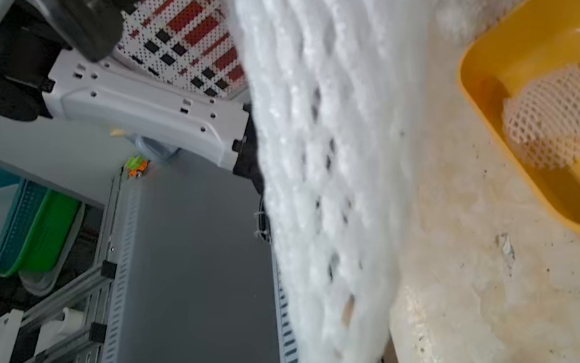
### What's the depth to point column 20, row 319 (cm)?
Somewhere near 97 cm.

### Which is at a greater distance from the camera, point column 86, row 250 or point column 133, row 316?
Probably point column 86, row 250.

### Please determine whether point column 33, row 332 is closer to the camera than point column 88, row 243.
yes

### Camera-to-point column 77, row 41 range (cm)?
12 cm, roughly.

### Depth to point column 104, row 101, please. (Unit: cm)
Roughly 44 cm from the viewpoint.

